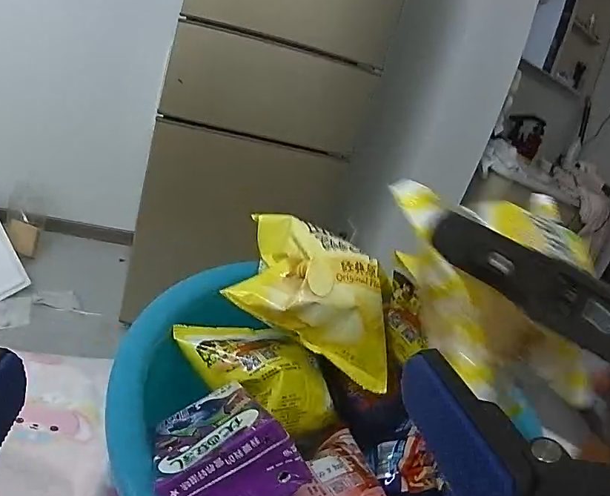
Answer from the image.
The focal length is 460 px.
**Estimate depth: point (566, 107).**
187.9 cm

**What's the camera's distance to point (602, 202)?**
164.2 cm

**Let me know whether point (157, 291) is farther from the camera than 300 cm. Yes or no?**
No

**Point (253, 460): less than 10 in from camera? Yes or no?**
Yes

